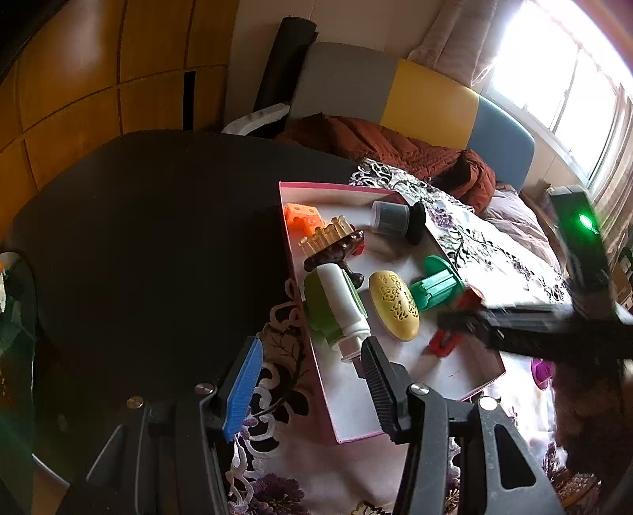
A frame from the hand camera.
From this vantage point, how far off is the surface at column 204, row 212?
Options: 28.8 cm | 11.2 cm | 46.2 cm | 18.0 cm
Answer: 28.8 cm
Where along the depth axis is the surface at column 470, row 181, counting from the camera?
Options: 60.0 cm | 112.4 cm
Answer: 60.0 cm
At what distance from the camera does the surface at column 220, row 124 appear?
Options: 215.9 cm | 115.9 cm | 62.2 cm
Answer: 115.9 cm
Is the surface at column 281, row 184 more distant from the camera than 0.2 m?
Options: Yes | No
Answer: Yes
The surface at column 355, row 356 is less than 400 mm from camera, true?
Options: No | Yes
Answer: Yes
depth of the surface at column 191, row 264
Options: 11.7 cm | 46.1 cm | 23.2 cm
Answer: 23.2 cm
